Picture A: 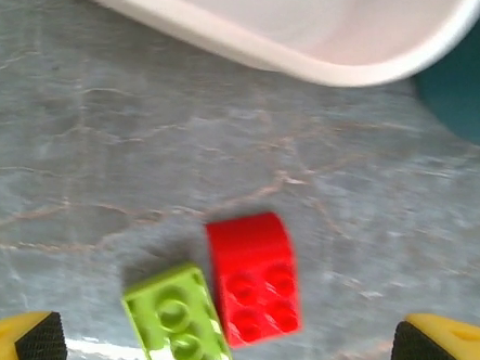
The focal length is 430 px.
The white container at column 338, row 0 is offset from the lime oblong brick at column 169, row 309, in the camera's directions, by 0.07 m right, 0.13 m up and 0.01 m forward.
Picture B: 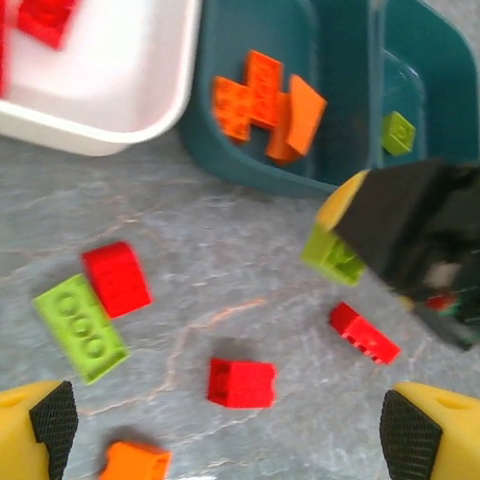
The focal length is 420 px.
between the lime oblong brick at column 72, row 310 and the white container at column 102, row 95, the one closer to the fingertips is the lime oblong brick.
